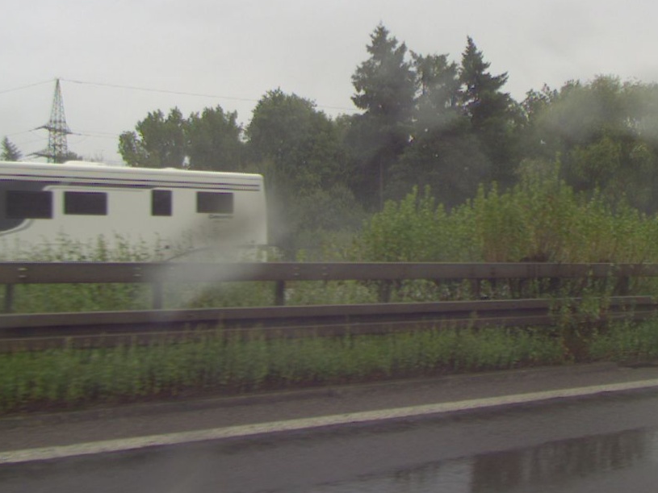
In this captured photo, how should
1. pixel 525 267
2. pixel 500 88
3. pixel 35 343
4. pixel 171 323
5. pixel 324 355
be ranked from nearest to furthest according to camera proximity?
1. pixel 35 343
2. pixel 171 323
3. pixel 324 355
4. pixel 525 267
5. pixel 500 88

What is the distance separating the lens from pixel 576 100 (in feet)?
193

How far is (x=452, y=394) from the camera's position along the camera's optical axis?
23.8ft

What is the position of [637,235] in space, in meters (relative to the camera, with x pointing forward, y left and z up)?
(10.56, -4.08, 0.14)

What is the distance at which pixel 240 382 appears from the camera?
745cm

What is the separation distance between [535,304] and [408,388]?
2408mm

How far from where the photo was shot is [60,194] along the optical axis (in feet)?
61.4

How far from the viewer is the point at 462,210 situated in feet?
38.3

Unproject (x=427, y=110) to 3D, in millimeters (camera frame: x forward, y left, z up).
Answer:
(57421, -7115, 9410)

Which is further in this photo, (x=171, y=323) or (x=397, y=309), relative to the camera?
(x=397, y=309)

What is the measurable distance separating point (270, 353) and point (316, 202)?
1492cm

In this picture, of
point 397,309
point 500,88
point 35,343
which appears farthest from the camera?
point 500,88

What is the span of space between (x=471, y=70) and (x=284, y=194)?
46.1 metres

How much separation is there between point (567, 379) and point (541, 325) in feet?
4.71

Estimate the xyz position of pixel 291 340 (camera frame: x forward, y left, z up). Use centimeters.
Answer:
(773, 37, -87)

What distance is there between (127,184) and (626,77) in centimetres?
4781

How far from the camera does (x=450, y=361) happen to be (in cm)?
872

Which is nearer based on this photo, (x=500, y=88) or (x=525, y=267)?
(x=525, y=267)

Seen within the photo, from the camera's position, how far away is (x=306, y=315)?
798 cm

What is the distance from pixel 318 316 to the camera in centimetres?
803

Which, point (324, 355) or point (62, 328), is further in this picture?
point (324, 355)

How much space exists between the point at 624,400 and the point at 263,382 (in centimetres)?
532

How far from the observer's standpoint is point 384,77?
6506 centimetres
